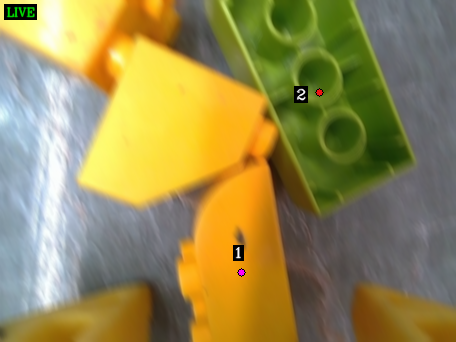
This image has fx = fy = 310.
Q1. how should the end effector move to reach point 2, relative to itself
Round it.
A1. 0.02 metres to the right; 0.06 metres up; 0.02 metres forward.

